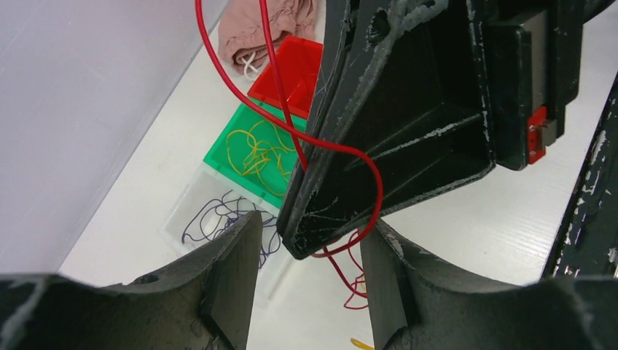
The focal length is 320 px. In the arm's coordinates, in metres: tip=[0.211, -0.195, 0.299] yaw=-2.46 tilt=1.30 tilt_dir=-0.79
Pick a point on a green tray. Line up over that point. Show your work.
Green tray: at (245, 118)
Spot straight below the gripper: (392, 272)
Gap right in the picture ≈ -0.186 m
Gap up in the picture ≈ 0.227 m
Picture right, in the arm's axes = (cos(yaw), sin(yaw)) = (cos(-2.46), sin(-2.46)) = (-0.777, -0.630)
Picture up, in the arm's axes = (-sin(yaw), cos(yaw)) = (0.630, -0.777)
Move = gap right × picture right + gap up × picture up = -0.186 × (-0.777, -0.630) + 0.227 × (0.630, -0.777) = (0.288, -0.059) m
Target = tip + move = (0.211, -0.195) + (0.288, -0.059) = (0.499, -0.254) m
Distance to move = √(0.288² + (-0.059)²) = 0.294 m
Lined up to begin with (within 0.02 m)? 0.294 ≥ 0.02, so no
